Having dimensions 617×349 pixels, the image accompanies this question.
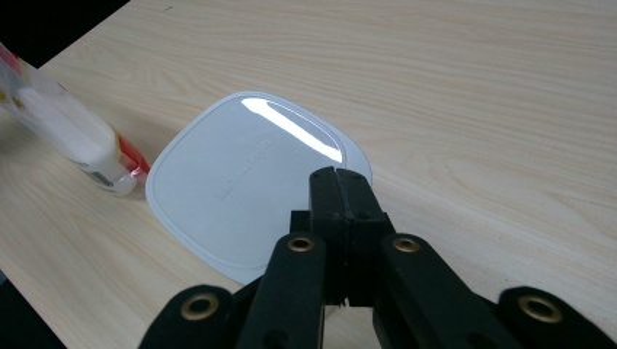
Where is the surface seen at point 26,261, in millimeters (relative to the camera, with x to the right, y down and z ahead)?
(-249, 77, 278)

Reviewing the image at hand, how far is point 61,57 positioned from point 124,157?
0.376 meters

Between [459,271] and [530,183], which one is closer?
[459,271]

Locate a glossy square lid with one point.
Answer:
(246, 185)

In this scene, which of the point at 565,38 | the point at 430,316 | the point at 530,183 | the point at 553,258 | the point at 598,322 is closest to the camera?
the point at 430,316

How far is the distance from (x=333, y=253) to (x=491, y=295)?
16.2cm

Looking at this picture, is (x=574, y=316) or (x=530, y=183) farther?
(x=530, y=183)

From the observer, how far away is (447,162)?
0.249 meters

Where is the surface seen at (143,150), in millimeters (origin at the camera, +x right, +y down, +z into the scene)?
(-172, -25, 329)

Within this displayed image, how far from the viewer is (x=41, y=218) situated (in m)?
0.304

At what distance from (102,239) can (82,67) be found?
0.316m

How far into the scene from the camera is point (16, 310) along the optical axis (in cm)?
27.3

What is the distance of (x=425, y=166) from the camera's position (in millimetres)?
251

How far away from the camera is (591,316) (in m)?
0.177

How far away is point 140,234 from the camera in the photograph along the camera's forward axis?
269mm

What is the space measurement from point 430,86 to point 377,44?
0.087 metres

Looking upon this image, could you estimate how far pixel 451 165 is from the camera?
0.247m

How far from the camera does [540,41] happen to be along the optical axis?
11.86 inches
